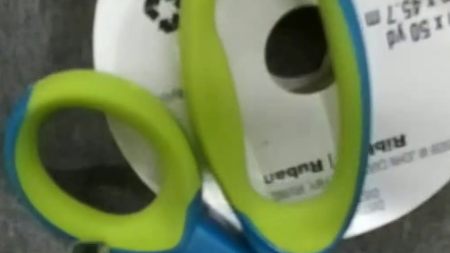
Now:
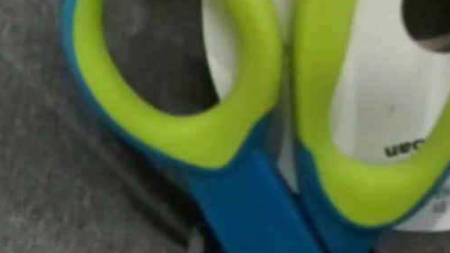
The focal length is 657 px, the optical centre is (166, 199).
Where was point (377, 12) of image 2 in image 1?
[248, 69]
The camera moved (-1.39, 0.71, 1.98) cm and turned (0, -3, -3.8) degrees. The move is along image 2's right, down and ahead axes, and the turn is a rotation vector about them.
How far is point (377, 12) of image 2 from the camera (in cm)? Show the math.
In image 1: (248, 69)
Lens distortion: small
With the camera's turn undone = (248, 69) rotated by (0, 3, 3.8) degrees = (292, 75)
Disparity in x = 292 - 377 = -85 px
Pixels from centre = 292 - 166 = 126 px
Depth = (focal length * move right - pixels from centre * move ahead) / disparity = (657 * (-1.39) - 126 * 1.98) / (-85) = (-913.23 - 249.48) / (-85) = -1162.71 / (-85) = 13.7 cm
